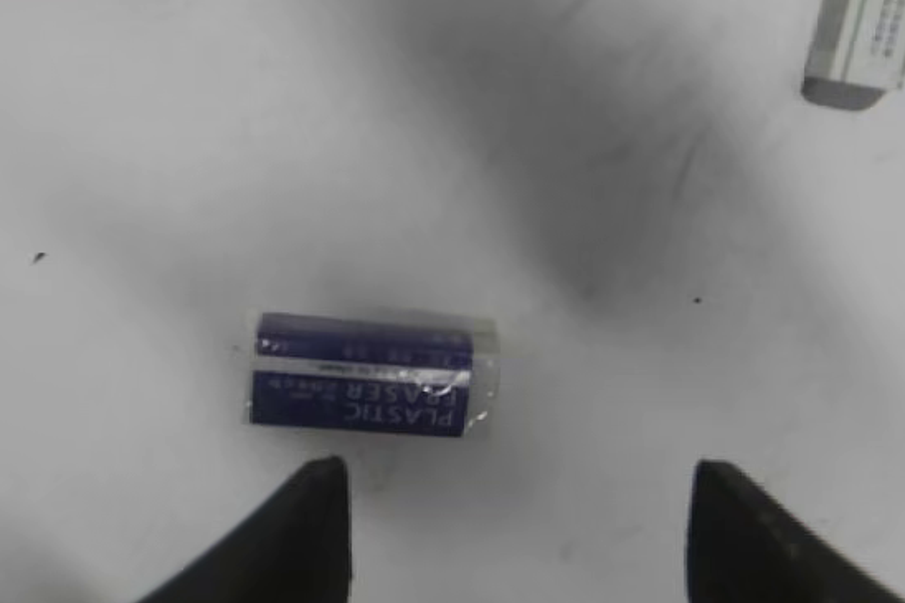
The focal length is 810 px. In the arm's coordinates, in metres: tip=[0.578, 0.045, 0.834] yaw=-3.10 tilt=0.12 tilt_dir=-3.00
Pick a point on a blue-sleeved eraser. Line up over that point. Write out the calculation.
Blue-sleeved eraser: pixel (365, 375)
Spot straight below the gripper: (482, 362)
Offset right in the image: about -0.024 m
Offset up in the image: about 0.002 m
Image right, in the arm's axes = (cos(yaw), sin(yaw)) = (cos(-3.10), sin(-3.10)) = (-0.999, -0.042)
Image up, in the arm's axes = (-sin(yaw), cos(yaw)) = (0.042, -0.999)
Move = offset right * image right + offset up * image up = -0.024 * (-0.999, -0.042) + 0.002 * (0.042, -0.999) = (0.024, -0.001) m
Goal = tip + move = (0.578, 0.045) + (0.024, -0.001) = (0.602, 0.044) m
Length of the move = sqrt(0.024^2 + (-0.001)^2) = 0.024 m
Lined up already (within 0.02 m)? 0.024 >= 0.02, so no
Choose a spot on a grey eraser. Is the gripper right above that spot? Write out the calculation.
Grey eraser: pixel (872, 18)
Spot straight below the gripper: (482, 362)
Offset right in the image: about 0.075 m
Offset up in the image: about 0.069 m
Image right, in the arm's axes = (cos(yaw), sin(yaw)) = (cos(-3.10), sin(-3.10)) = (-0.999, -0.042)
Image up, in the arm's axes = (-sin(yaw), cos(yaw)) = (0.042, -0.999)
Move = offset right * image right + offset up * image up = 0.075 * (-0.999, -0.042) + 0.069 * (0.042, -0.999) = (-0.072, -0.072) m
Goal = tip + move = (0.578, 0.045) + (-0.072, -0.072) = (0.506, -0.027) m
Length of the move = sqrt((-0.072)^2 + (-0.072)^2) = 0.102 m
Lined up (within 0.02 m)? 0.102 >= 0.02, so no
